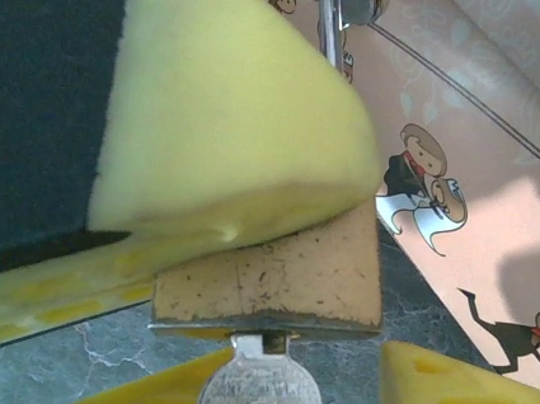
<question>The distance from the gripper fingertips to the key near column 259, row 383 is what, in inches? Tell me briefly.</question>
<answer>1.2 in away.</answer>
